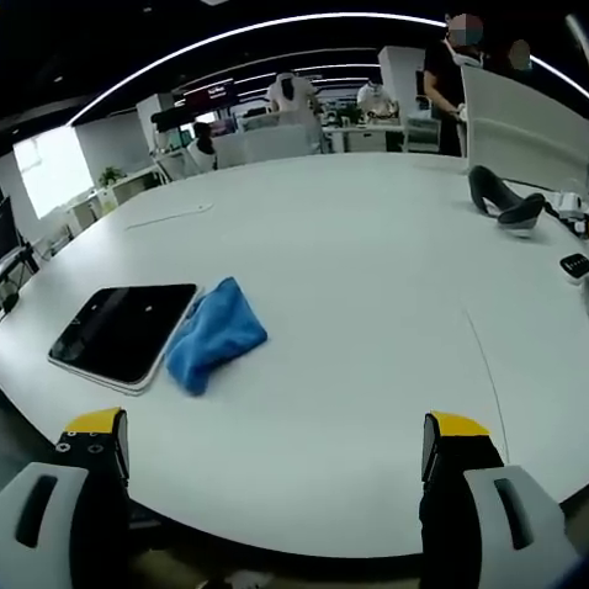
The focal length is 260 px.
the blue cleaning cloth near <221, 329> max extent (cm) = 10.4
